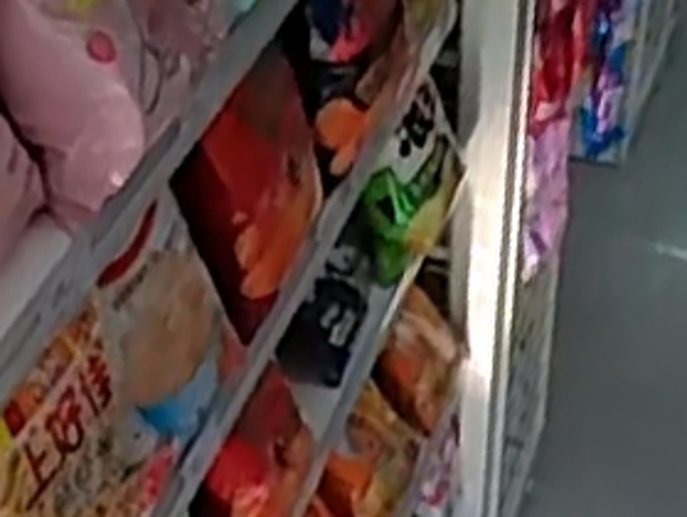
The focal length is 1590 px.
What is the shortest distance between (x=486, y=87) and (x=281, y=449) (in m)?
0.49

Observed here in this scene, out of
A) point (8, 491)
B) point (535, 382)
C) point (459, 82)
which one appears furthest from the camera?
point (535, 382)

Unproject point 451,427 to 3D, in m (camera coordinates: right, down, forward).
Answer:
(0.111, 0.173, 1.628)

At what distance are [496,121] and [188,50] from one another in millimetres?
773

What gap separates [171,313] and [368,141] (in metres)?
0.32

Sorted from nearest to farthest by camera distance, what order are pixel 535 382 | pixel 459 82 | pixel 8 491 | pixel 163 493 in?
pixel 8 491 → pixel 163 493 → pixel 459 82 → pixel 535 382

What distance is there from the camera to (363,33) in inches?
42.61

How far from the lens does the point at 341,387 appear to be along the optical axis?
1301mm

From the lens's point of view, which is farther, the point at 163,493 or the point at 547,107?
the point at 547,107

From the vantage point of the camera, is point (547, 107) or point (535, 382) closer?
point (547, 107)

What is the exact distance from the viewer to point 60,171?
2.395 feet

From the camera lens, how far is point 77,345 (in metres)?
0.73

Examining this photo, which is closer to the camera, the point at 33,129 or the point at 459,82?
the point at 33,129

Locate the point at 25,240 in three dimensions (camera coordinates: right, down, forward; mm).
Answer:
(-148, -9, 734)

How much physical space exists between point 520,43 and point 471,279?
0.800 feet

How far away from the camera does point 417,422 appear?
5.060 feet

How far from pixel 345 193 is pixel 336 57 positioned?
10.9 cm

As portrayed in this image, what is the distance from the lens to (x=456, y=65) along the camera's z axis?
4.763ft

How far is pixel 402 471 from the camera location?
4.648ft

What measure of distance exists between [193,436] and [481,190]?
26.75 inches

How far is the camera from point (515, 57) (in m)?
1.49

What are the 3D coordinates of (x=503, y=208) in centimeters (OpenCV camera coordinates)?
(15.6, -4.9, 155.6)

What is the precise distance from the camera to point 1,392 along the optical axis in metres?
0.67
